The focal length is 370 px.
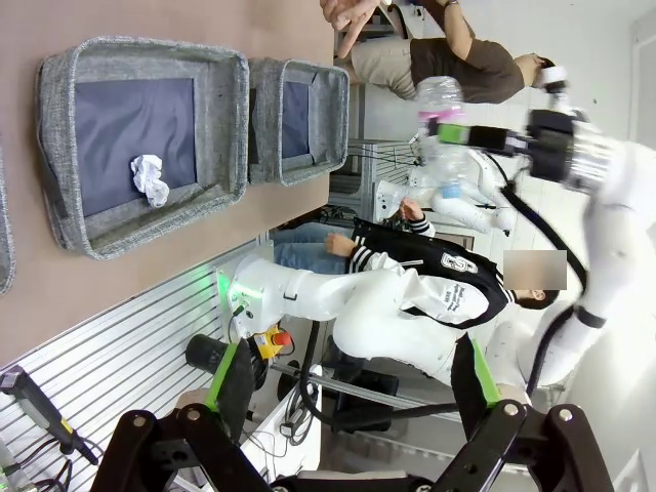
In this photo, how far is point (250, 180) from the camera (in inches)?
25.32

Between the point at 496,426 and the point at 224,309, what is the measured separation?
0.844m

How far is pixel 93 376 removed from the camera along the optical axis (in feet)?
1.778

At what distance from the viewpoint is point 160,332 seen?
697 mm

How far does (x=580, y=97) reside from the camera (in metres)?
2.502

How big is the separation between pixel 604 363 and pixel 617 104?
90.61 inches

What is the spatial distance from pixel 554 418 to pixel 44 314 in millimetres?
462

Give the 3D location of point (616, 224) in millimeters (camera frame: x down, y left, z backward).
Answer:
(-35, -367, -378)

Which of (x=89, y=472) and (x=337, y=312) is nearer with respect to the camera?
(x=89, y=472)

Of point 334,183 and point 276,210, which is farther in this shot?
point 334,183

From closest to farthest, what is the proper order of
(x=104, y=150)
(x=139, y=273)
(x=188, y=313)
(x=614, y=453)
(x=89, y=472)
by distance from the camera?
1. (x=104, y=150)
2. (x=139, y=273)
3. (x=89, y=472)
4. (x=188, y=313)
5. (x=614, y=453)

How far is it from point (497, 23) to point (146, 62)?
127.72 inches

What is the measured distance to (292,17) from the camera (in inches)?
26.38

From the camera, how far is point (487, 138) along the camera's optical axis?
415mm

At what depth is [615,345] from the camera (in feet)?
8.063

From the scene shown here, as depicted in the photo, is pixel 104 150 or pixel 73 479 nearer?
pixel 104 150

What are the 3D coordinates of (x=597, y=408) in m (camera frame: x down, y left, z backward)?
(1.387, -2.350, -2.479)

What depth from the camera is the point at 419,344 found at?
721mm

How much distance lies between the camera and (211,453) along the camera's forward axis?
0.268 feet

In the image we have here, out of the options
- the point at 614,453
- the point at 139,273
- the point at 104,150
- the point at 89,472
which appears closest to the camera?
the point at 104,150

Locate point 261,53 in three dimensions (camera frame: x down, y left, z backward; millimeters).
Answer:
(-366, 129, -612)

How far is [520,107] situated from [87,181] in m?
3.202

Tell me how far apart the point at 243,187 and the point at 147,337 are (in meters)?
0.377
